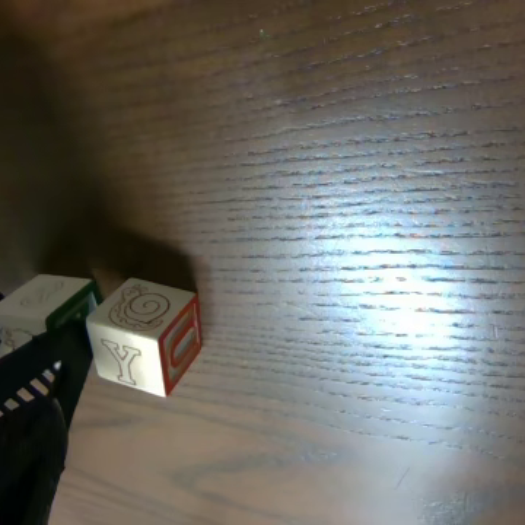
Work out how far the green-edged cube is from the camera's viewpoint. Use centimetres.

18.4 centimetres.

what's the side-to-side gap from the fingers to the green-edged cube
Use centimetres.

Left 9.7 centimetres.

